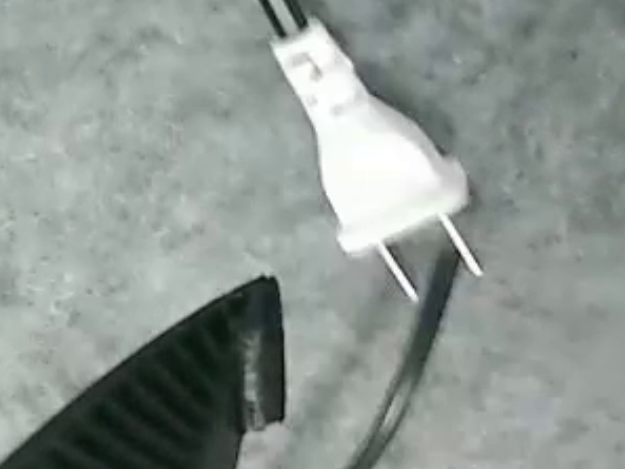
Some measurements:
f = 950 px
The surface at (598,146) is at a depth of 16.7 centimetres.
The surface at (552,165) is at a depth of 17.0 centimetres.
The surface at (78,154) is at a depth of 17.6 centimetres.
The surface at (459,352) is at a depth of 19.3 centimetres.
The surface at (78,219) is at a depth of 18.3 centimetres.
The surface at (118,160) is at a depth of 17.6 centimetres.
